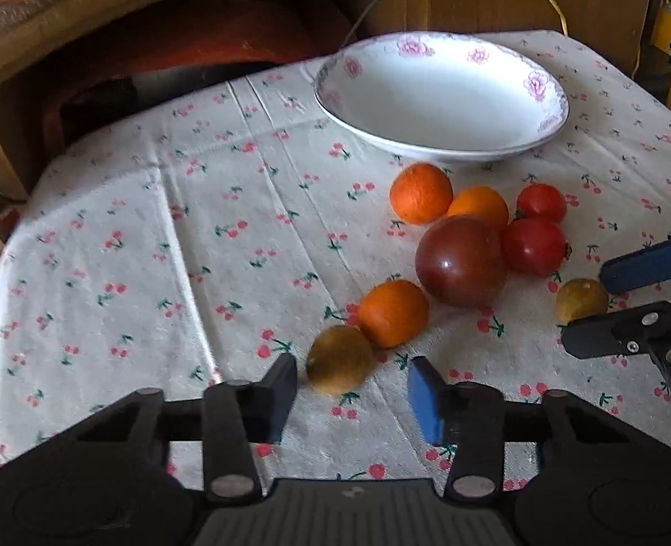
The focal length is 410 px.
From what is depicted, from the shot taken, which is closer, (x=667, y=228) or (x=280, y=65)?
(x=667, y=228)

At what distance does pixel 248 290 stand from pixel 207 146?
0.458ft

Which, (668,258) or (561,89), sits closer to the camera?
(668,258)

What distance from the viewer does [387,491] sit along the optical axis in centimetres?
5.9

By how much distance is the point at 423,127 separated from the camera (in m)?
0.267

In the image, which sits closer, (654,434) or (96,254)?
(654,434)

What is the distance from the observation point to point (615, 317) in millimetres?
137

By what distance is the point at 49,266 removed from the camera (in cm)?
21.9

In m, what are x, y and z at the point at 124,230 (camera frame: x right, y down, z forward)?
(-0.133, -0.026, 0.235)

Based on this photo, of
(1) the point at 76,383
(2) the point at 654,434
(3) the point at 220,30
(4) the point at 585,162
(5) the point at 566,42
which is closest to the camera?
(2) the point at 654,434

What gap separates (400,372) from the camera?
169 millimetres

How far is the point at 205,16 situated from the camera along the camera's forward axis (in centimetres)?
32.9

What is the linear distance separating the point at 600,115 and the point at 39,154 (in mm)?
495

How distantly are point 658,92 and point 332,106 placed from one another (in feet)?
2.613

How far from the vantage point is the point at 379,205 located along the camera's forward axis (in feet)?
0.771

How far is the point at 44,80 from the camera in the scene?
0.288m

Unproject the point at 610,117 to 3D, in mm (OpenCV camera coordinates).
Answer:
(234, -132, 275)

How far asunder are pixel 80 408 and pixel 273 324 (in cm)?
10.6

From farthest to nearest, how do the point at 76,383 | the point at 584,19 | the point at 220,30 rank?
the point at 584,19 → the point at 220,30 → the point at 76,383

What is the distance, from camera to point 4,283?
0.215 m

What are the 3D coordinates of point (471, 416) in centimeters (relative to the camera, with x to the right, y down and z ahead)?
(3.0, 3.2, 8.4)

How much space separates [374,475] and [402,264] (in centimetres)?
10.6

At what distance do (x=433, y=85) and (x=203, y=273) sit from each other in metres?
0.231
